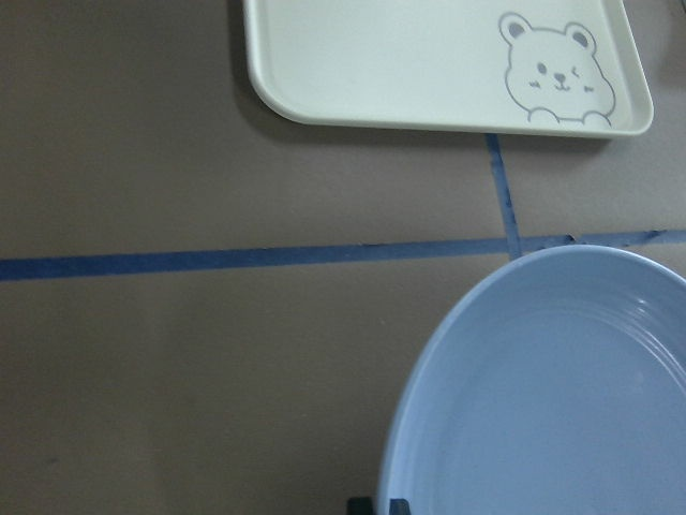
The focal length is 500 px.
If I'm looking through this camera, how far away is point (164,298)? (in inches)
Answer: 8.3 in
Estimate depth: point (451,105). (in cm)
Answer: 28.5 cm
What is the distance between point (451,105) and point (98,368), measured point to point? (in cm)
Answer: 22.4 cm
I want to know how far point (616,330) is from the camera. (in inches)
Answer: 8.7 in
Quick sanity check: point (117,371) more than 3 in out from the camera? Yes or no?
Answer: yes
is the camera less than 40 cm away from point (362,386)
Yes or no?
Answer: yes
